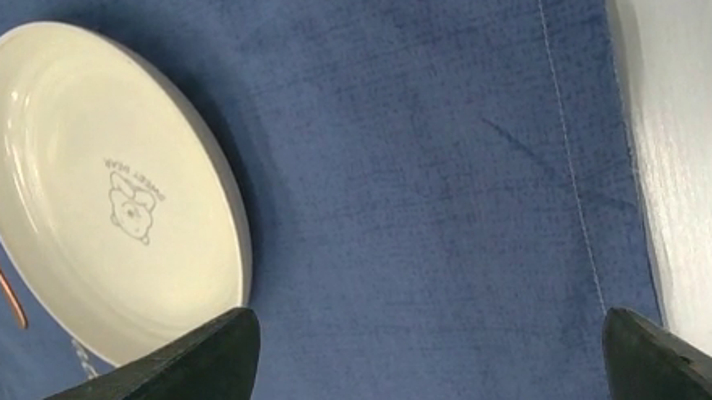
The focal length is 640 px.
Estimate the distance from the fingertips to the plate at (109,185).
27.6cm
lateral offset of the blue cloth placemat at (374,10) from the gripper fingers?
left by 2.3cm
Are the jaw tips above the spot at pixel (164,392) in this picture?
yes
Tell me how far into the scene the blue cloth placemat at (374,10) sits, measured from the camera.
24.8cm
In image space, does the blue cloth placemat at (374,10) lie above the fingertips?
yes
